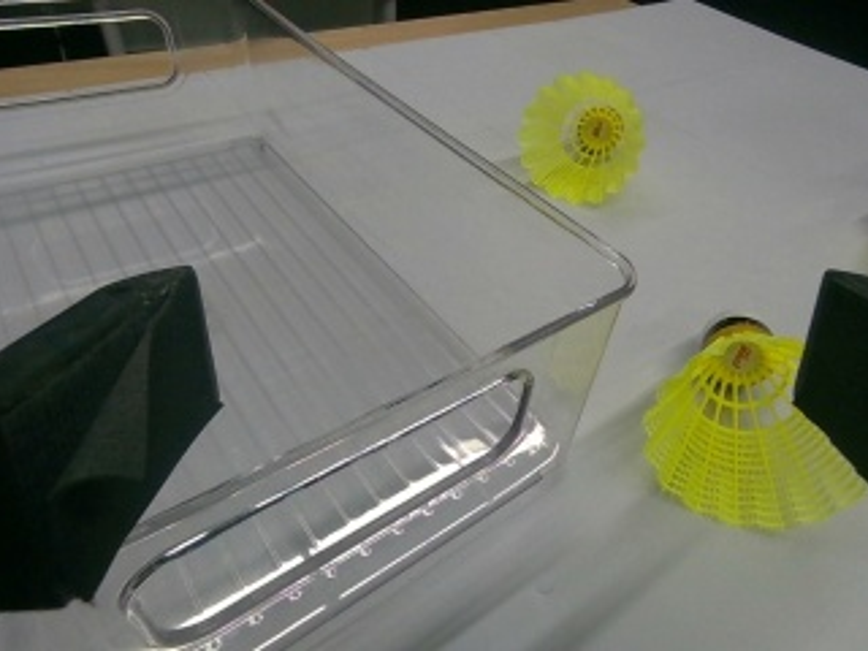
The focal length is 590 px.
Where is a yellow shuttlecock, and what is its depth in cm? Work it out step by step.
Position in the image: (584, 131)
Edge pixels: (546, 188), (619, 86)
Span in the image = sqrt((619 - 546)**2 + (188 - 86)**2) = 125 px
Real span ~ 6.1 cm
Depth = focal length * real span / span in the image = 590 * 6.1 / 125 = 28.8 cm
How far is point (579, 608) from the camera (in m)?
0.159
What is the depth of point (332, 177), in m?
0.266
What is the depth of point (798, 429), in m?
0.202
